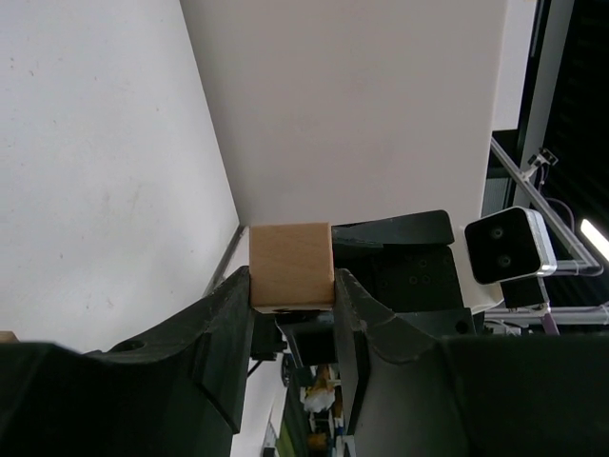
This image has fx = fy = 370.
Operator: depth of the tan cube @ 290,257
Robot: 13.2 cm
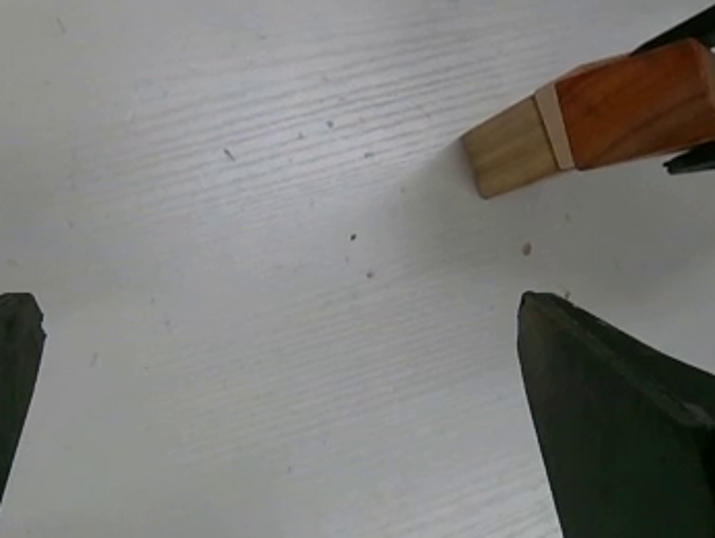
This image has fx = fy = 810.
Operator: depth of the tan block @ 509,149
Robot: 30.6 cm
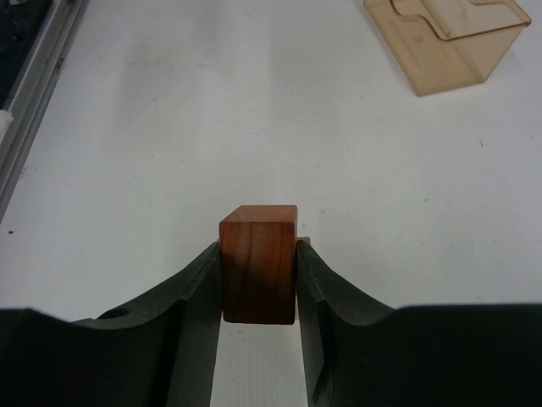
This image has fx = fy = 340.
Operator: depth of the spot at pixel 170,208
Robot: 28.5 cm
